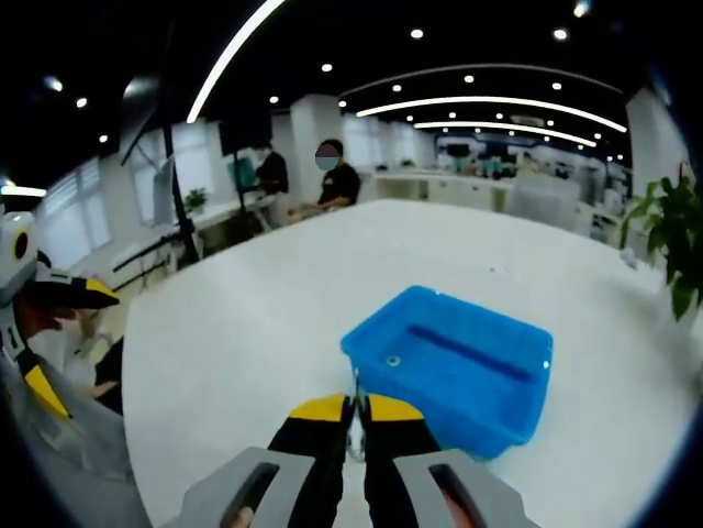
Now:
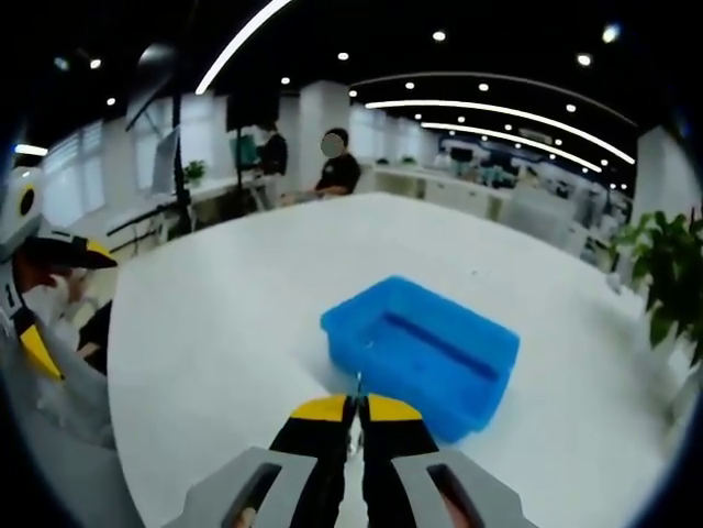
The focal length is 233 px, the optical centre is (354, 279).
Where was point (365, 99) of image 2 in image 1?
[355, 108]
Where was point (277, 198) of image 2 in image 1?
[283, 216]
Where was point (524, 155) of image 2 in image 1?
[519, 142]
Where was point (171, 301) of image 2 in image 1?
[183, 335]
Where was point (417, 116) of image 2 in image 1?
[409, 117]
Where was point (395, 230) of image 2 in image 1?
[406, 236]
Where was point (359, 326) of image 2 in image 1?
[383, 344]
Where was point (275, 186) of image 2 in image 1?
[278, 205]
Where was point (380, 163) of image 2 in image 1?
[379, 169]
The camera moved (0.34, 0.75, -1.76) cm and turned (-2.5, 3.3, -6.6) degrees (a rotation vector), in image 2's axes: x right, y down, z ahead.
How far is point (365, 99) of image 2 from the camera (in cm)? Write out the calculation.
In image 1: (355, 108)
Lens distortion: too large to triangulate
Depth by eye ≈ 377.4 cm
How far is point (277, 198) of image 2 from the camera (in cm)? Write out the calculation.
In image 1: (283, 216)
Lens distortion: too large to triangulate
Depth by eye ≈ 211.5 cm
